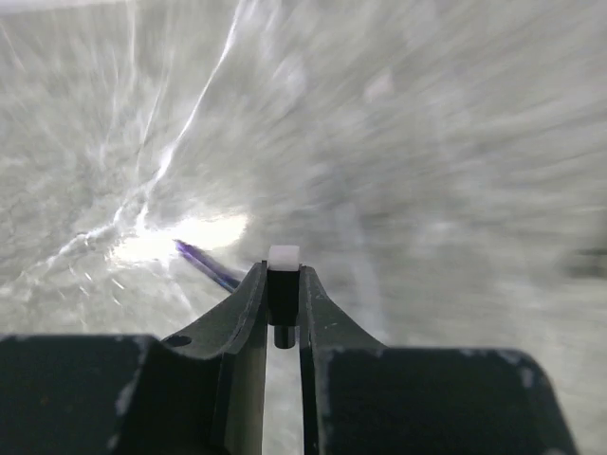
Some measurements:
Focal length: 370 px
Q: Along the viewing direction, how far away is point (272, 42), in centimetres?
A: About 25.5 centimetres.
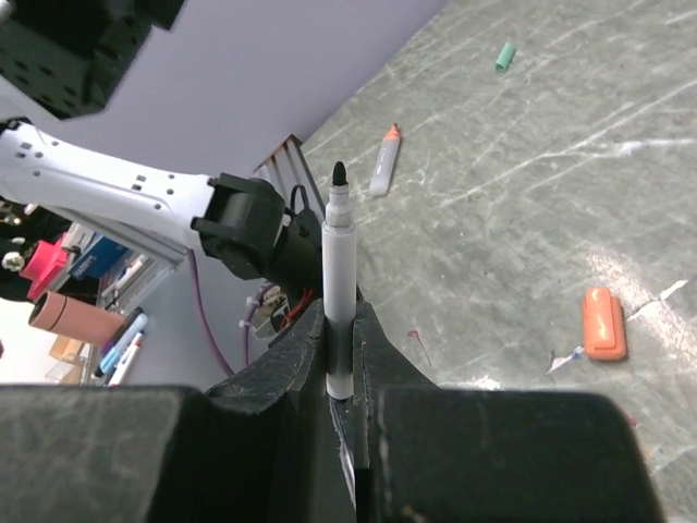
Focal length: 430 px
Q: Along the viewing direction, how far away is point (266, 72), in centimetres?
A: About 63.0 centimetres.
